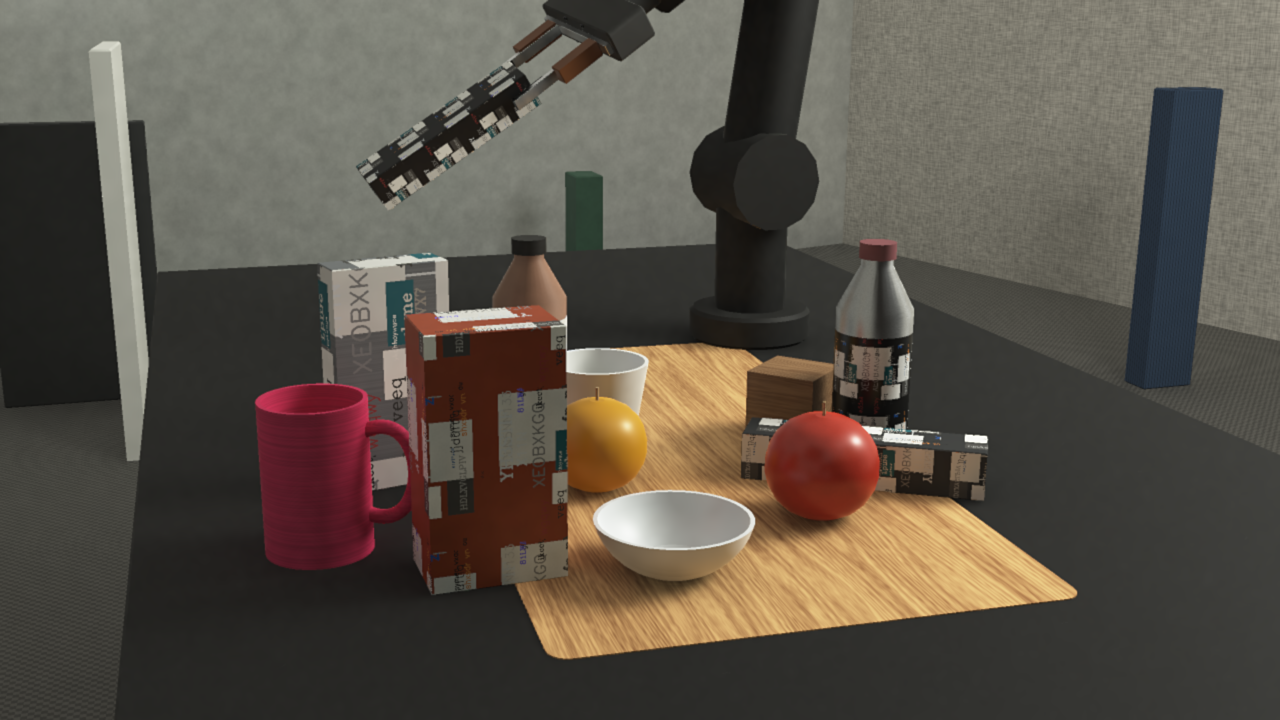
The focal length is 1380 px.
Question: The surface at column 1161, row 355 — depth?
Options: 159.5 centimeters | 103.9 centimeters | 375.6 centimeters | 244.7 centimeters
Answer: 375.6 centimeters

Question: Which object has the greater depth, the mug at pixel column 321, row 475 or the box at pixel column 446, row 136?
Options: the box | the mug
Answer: the box

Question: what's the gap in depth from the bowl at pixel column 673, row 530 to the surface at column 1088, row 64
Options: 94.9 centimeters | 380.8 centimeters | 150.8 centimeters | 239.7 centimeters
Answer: 380.8 centimeters

